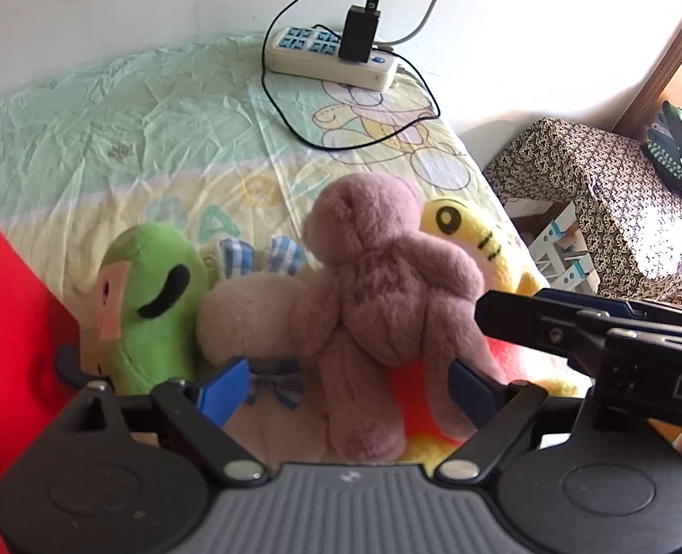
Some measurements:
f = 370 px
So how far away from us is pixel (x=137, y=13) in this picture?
13.9 in.

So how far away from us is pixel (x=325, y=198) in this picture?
7.2 in.

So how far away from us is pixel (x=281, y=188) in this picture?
12.4 in.

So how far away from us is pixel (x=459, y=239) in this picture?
8.0 in.

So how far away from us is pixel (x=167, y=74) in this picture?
15.0 in.

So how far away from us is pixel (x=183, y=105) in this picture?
13.9 in.

